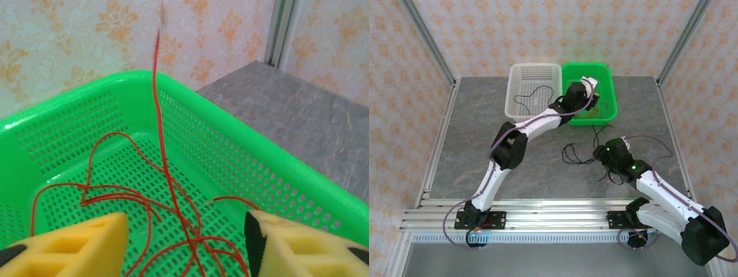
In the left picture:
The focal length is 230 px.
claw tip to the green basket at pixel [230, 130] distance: 0.152m
